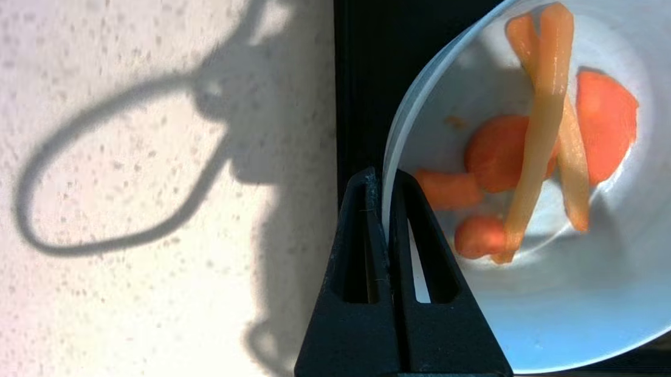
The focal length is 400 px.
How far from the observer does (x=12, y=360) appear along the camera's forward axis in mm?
238

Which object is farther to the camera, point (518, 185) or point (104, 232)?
point (104, 232)

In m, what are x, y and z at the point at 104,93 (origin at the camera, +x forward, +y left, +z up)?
(0.165, 0.094, 0.039)

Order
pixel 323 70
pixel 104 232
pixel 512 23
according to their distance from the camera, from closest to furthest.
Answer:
pixel 512 23 < pixel 323 70 < pixel 104 232

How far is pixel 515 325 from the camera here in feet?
0.499

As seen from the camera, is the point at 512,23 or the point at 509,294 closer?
the point at 512,23

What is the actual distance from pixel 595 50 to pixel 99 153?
199 millimetres

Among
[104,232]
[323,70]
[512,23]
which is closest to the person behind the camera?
[512,23]

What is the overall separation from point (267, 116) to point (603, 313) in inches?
6.01

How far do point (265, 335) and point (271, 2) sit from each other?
0.166 metres

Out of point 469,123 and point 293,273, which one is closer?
point 469,123

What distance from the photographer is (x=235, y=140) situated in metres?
0.170

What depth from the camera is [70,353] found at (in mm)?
233

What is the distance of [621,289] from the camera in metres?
0.146

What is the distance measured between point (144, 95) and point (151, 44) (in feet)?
0.068

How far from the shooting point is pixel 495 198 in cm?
15.5

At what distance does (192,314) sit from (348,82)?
0.150 meters

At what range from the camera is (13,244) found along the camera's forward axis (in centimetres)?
20.1

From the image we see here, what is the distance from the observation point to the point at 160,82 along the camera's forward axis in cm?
16.2

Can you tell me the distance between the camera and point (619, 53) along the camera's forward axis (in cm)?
13.1

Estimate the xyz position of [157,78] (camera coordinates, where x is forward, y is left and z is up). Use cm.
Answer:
(16.1, 7.1, 4.4)

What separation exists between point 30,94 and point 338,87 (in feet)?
0.420

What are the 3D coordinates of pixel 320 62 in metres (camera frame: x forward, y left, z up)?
(0.155, 0.006, 0.049)
